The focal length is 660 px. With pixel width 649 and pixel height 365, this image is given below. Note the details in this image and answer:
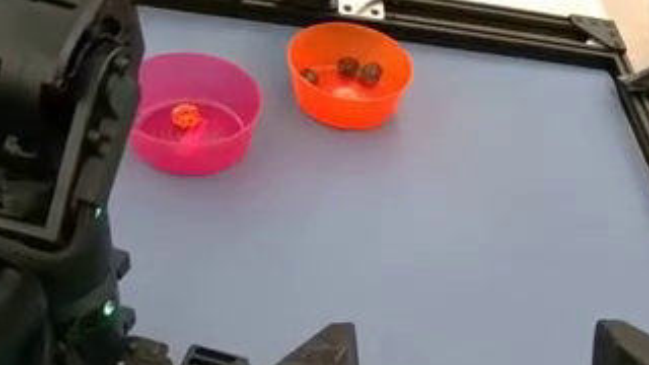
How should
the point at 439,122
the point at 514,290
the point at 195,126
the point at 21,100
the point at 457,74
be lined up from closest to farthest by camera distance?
the point at 21,100 → the point at 514,290 → the point at 195,126 → the point at 439,122 → the point at 457,74

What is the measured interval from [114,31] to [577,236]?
1.484 ft

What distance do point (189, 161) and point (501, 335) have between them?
0.286 meters

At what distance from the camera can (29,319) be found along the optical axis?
23.4cm

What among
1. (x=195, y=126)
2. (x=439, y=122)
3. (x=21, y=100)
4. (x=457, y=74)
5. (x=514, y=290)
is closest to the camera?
(x=21, y=100)

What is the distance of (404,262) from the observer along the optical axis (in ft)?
1.730

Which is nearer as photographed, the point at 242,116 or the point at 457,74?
the point at 242,116

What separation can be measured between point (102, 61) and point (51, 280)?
8.0 cm

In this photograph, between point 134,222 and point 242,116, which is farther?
point 242,116

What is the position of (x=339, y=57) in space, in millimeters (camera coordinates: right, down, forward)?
(18, -125, 687)

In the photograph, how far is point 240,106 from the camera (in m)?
0.607

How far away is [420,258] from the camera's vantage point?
1.748ft

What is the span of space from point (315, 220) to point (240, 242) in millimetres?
65

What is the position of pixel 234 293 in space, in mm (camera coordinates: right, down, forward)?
(-65, 82, 490)

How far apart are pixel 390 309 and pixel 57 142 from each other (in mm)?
314

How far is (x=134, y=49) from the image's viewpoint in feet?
0.863

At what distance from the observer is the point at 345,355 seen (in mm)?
91

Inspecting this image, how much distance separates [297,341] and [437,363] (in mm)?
103

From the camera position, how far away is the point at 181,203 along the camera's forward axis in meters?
0.543

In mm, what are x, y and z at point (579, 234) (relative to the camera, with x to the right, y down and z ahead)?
(231, 46, 572)

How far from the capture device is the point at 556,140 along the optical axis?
0.660m

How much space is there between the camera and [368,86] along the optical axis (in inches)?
26.76

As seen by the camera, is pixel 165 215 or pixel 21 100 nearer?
pixel 21 100
